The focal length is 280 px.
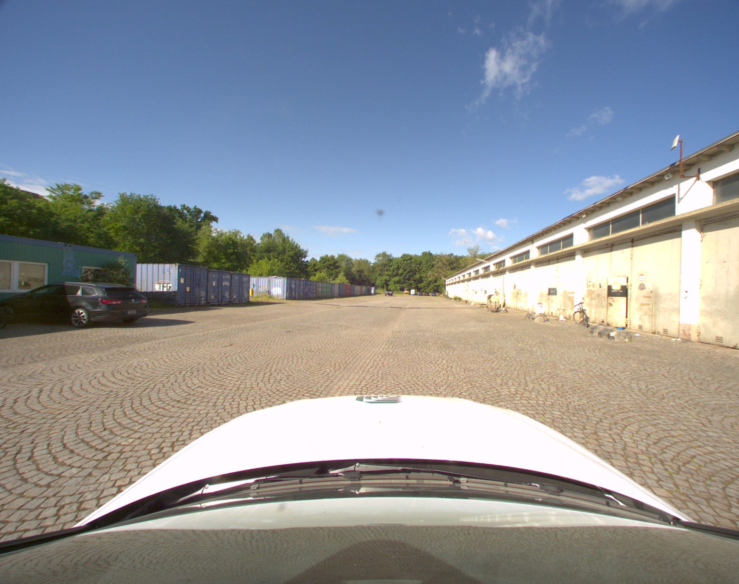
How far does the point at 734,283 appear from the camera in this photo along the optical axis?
7508mm

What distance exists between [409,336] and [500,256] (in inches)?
924

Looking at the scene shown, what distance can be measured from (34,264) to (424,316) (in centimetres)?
1865

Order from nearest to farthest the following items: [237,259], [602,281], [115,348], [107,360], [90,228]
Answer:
1. [107,360]
2. [115,348]
3. [602,281]
4. [90,228]
5. [237,259]

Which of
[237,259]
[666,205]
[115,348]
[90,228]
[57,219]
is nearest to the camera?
[115,348]

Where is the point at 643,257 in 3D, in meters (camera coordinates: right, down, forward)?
(10.29, -1.24, 10.57)

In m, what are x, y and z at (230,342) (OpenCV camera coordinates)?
(-3.83, 1.36, 7.34)

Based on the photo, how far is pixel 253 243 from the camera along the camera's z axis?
7160 centimetres

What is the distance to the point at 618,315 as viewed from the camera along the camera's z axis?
1131 cm

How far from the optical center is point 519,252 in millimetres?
23575

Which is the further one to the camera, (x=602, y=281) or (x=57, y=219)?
(x=57, y=219)

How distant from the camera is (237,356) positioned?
5.79m

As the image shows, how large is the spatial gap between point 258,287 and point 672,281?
3270 cm

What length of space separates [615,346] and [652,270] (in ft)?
15.9

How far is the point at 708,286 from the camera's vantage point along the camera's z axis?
818cm

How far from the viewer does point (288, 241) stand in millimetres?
76401

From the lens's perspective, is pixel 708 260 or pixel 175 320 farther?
pixel 175 320

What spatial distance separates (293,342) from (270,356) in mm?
1502

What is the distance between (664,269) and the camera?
9655 millimetres

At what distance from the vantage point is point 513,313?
1999 cm

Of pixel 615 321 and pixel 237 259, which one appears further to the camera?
pixel 237 259

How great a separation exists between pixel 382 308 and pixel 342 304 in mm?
7688

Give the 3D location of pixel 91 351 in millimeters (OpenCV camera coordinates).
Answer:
(-6454, 1363, 6292)
